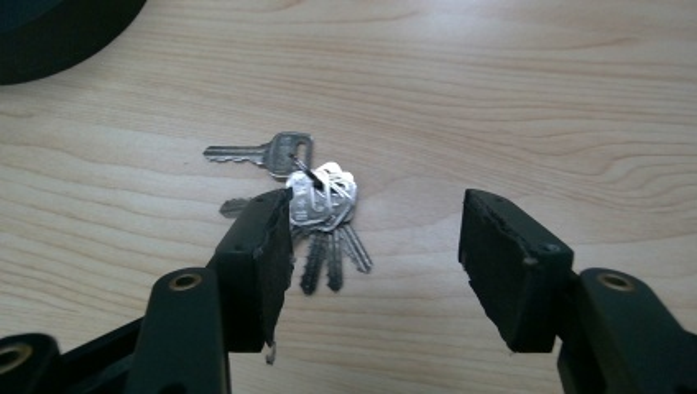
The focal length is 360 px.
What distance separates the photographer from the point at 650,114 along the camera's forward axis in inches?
6.69

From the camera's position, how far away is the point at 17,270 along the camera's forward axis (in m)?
0.155

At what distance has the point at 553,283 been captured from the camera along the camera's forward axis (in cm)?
6.8

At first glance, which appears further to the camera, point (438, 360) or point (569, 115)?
point (569, 115)

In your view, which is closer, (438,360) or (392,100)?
(438,360)

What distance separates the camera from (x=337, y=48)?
18.6 cm

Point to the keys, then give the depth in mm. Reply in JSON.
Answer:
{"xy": [308, 209], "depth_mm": 154}

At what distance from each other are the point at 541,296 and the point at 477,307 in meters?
0.082

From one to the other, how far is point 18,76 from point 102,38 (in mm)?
44

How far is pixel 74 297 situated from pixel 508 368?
0.181 metres

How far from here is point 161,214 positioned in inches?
6.34

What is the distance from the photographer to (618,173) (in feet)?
0.529

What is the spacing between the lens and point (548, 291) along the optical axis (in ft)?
0.227

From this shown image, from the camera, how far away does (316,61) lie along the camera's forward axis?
0.184 metres

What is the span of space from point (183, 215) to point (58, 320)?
0.213 feet

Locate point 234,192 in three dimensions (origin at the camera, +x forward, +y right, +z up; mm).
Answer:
(163, -52, 2)

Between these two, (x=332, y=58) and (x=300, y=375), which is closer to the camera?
(x=300, y=375)

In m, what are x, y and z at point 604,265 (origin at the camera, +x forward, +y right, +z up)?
(0.149, 0.108, -0.029)
